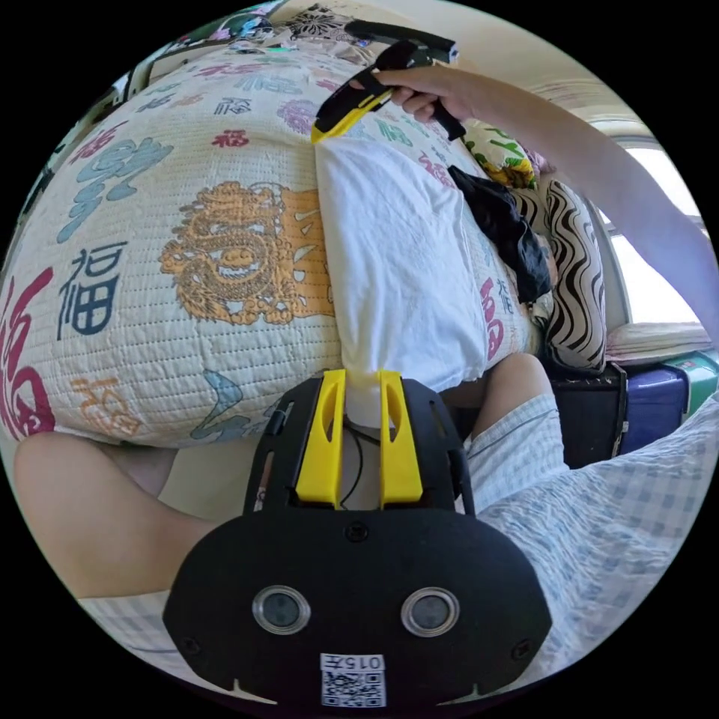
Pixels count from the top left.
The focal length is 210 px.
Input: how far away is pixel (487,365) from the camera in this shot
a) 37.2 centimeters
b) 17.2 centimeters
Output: a
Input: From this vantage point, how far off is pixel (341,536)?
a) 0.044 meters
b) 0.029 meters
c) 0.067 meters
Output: a
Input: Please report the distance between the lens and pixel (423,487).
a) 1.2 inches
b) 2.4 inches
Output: b
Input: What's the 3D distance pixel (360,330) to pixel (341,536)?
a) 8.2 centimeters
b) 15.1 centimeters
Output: b
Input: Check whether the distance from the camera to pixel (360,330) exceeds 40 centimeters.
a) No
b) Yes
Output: a
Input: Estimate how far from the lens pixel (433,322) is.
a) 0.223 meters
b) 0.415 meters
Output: a
